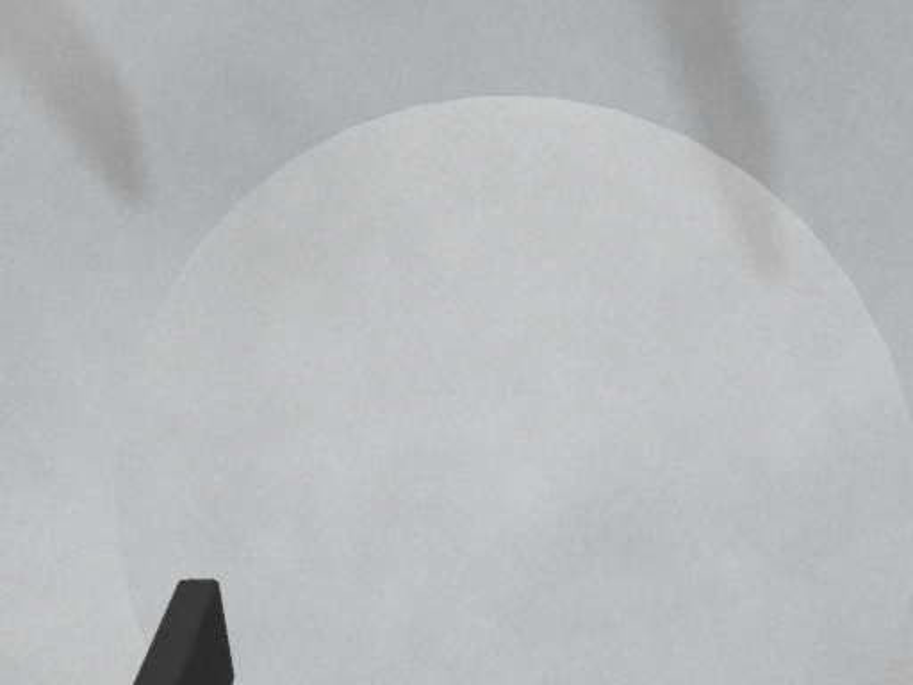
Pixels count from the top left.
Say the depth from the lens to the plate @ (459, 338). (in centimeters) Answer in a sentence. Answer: In camera coordinates, the plate has a depth of 13.8 cm.
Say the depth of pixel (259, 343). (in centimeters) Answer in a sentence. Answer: In camera coordinates, pixel (259, 343) has a depth of 14.3 cm.
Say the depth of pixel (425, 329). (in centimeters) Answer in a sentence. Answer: In camera coordinates, pixel (425, 329) has a depth of 13.9 cm.
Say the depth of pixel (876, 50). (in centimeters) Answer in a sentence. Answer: In camera coordinates, pixel (876, 50) has a depth of 12.2 cm.
